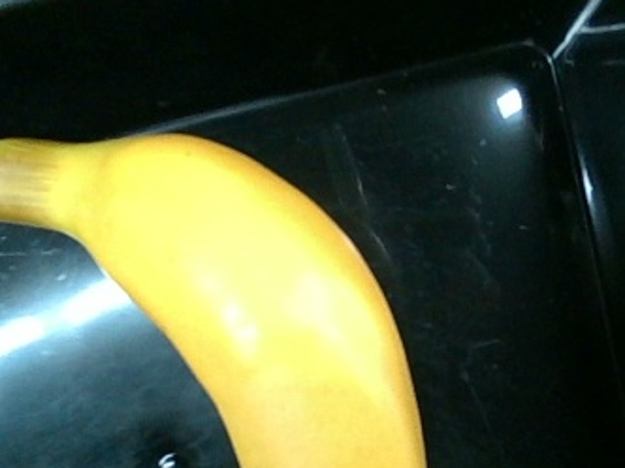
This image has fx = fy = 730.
Can you tell how far the banana at (287, 393) is from the camera in mm? 130 mm
Based on this photo, what's the distance between the spot at pixel (159, 79) and the banana at (287, 393) in mm? 106 mm
distance from the spot at pixel (51, 463) to the spot at pixel (368, 425) in mm? 157 mm
